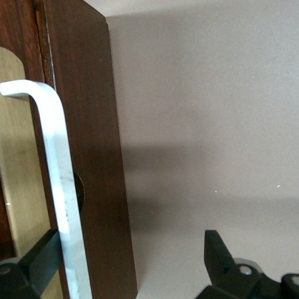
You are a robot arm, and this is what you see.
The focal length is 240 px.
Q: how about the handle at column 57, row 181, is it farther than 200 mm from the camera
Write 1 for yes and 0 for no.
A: 0
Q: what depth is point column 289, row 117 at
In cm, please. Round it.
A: Around 23 cm.
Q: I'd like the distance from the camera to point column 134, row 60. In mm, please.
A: Around 269 mm.
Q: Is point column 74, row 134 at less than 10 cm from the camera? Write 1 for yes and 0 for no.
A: 0
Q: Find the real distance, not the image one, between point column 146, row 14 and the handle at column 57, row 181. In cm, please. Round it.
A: Around 21 cm.
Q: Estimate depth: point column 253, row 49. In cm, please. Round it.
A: Around 23 cm.
